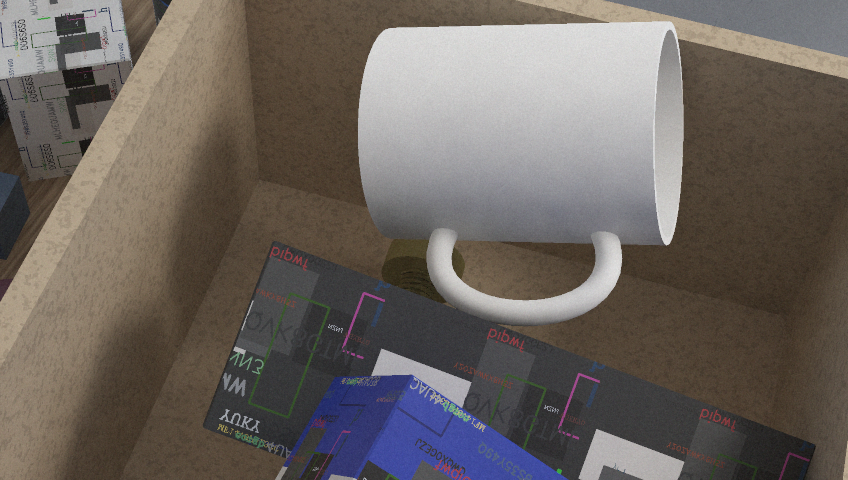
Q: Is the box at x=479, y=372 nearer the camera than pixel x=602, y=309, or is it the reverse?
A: box at x=479, y=372
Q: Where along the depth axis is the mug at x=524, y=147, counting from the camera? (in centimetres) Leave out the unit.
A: 52.2
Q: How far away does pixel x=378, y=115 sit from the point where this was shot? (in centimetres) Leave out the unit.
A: 53.9
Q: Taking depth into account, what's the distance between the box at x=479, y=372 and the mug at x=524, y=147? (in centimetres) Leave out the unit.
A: 8.5
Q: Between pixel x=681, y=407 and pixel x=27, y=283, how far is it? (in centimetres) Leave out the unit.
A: 23.7
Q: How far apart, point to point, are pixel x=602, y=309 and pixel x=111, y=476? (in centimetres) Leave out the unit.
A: 24.7
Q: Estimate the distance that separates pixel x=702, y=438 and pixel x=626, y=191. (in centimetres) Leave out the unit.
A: 9.4
